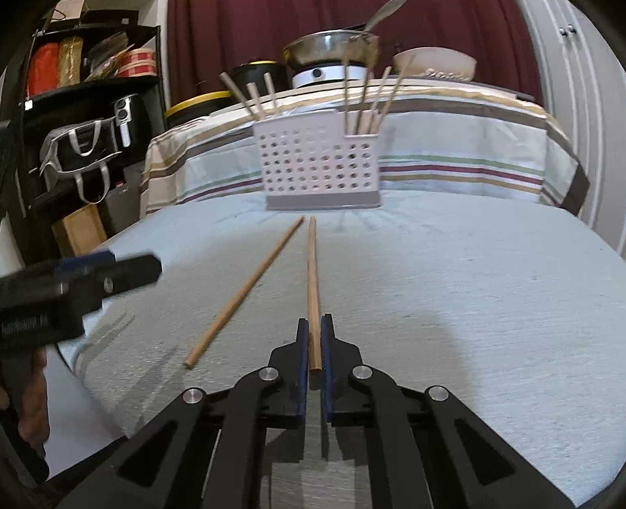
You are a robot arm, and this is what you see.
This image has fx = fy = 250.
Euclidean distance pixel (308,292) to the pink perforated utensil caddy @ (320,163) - 22.1 cm
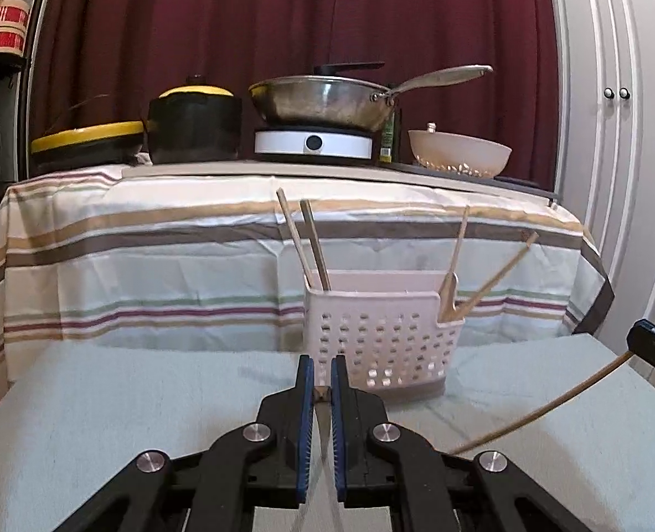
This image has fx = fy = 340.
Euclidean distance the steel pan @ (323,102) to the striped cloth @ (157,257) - 39.5 cm
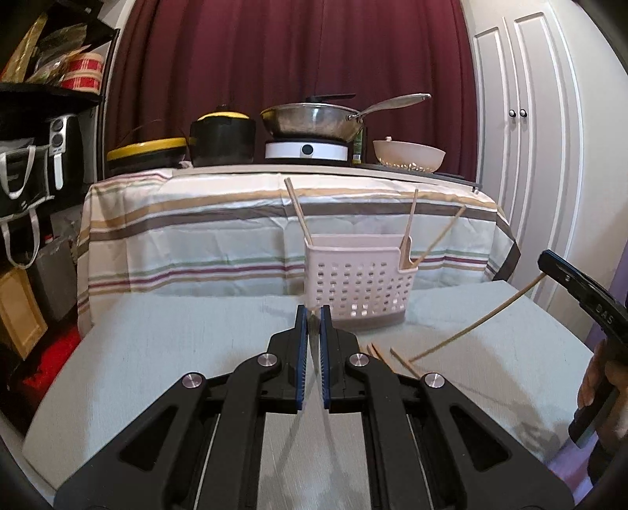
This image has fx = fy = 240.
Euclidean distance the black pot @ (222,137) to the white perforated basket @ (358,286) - 55.1 cm
